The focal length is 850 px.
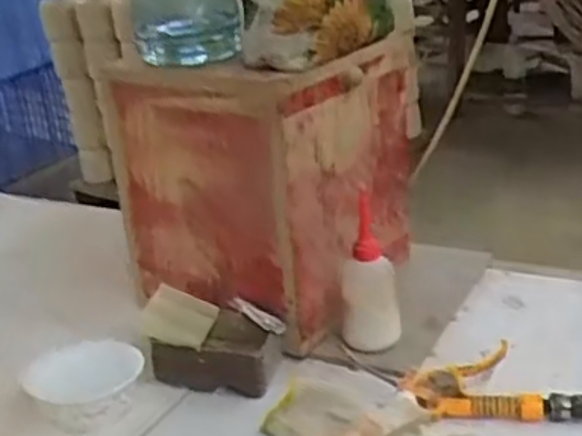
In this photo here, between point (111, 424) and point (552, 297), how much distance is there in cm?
52.1

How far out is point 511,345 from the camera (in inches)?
35.32

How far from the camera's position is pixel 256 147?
2.730 ft

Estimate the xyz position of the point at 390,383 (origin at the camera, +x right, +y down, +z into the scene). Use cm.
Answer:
(10.0, 16.7, 86.3)

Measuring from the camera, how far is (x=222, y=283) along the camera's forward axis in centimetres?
94.4

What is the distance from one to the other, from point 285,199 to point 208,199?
0.103 m

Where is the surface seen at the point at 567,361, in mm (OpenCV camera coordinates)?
(286, 148, 888)

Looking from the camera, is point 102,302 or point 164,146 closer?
point 164,146

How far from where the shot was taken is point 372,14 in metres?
0.892

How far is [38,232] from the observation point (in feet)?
4.310

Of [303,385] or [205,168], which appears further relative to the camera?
[205,168]

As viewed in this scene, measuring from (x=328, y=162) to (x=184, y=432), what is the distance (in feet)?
1.027

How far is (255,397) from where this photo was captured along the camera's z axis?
86.6cm

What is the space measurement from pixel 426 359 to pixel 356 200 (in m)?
0.188

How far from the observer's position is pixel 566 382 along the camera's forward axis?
85.5cm

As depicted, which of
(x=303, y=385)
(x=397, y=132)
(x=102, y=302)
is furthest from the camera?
(x=102, y=302)

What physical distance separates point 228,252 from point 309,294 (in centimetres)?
10.0

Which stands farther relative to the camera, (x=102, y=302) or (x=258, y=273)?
(x=102, y=302)

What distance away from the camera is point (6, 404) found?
86.7 cm

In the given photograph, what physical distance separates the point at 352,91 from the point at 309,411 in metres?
0.338

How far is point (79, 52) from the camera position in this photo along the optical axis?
2.818 metres

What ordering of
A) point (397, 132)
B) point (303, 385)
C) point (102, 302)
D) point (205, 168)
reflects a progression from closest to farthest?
point (303, 385) → point (205, 168) → point (397, 132) → point (102, 302)

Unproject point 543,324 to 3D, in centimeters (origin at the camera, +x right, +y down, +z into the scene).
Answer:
(28.0, 11.8, 95.0)
